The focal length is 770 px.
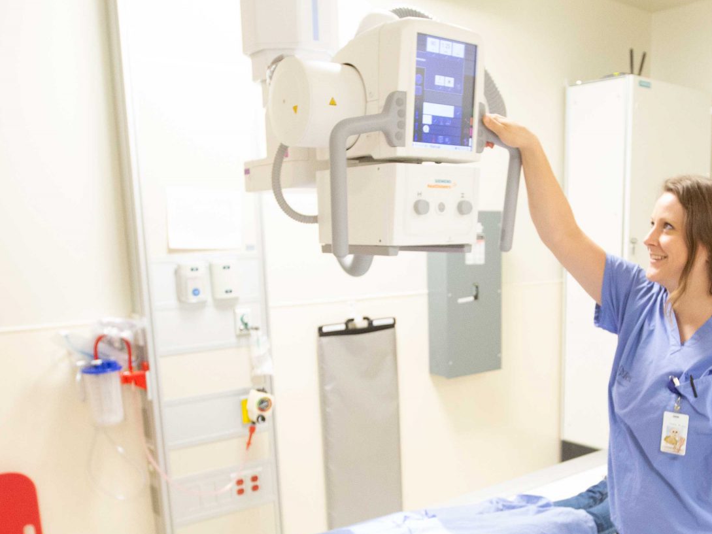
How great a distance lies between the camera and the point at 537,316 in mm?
3796

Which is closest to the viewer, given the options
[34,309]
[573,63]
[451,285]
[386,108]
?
[386,108]

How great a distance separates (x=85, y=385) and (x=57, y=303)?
0.27m

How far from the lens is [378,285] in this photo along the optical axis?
320 centimetres

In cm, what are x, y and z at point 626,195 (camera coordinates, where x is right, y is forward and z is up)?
(126, 352, 33)

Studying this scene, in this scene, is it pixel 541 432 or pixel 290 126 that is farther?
pixel 541 432

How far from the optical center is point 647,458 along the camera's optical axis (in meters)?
1.46

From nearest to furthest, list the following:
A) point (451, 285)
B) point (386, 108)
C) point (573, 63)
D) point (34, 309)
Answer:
1. point (386, 108)
2. point (34, 309)
3. point (451, 285)
4. point (573, 63)

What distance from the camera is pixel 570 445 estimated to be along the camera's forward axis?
387cm

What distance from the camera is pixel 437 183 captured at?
4.44ft

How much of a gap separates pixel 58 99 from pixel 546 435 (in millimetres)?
2632

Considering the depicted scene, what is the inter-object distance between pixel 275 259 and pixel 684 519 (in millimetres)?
1866

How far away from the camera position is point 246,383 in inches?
109

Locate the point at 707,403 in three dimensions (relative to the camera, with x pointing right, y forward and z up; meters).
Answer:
(0.66, 1.36, -0.25)

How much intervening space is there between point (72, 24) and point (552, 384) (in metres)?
2.59

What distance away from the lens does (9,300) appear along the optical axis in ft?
8.20

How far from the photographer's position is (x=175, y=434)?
2.63 metres

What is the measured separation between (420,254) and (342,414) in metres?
0.82

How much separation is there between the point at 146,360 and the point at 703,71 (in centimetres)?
314

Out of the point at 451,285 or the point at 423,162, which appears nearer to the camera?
the point at 423,162

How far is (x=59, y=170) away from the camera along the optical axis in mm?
2591

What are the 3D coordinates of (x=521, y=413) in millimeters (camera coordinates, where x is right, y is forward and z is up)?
(833, 3736, -733)

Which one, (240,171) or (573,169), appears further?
(573,169)
